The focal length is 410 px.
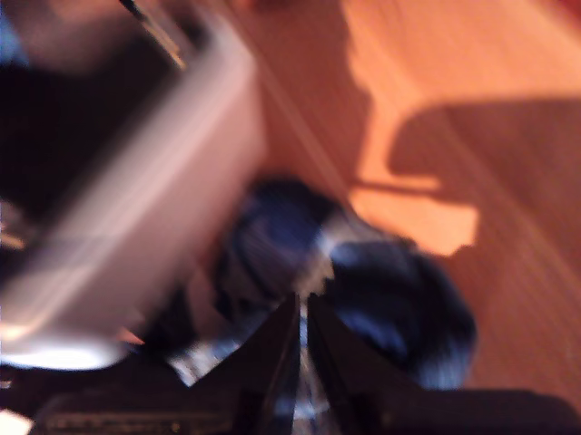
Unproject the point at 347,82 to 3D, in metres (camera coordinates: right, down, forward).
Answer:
(0.023, -0.062, 0.188)

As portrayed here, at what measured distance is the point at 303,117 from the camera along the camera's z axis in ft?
0.654

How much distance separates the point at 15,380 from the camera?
111 millimetres

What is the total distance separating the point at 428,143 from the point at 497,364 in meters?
0.085

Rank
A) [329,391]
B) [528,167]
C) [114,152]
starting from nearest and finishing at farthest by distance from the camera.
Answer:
[114,152]
[329,391]
[528,167]

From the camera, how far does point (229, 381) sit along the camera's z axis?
80 mm

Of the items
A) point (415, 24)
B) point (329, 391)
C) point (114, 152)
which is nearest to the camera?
point (114, 152)

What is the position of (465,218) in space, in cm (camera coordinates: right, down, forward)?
(6.3, 0.0, 15.4)

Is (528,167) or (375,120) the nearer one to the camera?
(528,167)

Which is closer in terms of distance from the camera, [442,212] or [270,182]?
[442,212]

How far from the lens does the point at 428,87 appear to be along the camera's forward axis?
167 millimetres

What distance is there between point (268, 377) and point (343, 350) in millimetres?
20

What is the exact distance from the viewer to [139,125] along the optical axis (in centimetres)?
6.8

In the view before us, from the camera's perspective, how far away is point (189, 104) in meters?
0.070

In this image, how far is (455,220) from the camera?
15.5 centimetres

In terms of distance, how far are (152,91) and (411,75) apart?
13.0 centimetres

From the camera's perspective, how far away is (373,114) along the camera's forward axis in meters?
0.179

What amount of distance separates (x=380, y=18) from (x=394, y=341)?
137mm

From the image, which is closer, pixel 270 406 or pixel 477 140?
pixel 270 406

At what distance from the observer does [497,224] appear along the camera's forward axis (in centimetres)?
14.8

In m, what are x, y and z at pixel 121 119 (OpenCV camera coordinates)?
(-0.029, -0.016, 0.069)

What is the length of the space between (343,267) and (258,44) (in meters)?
0.129
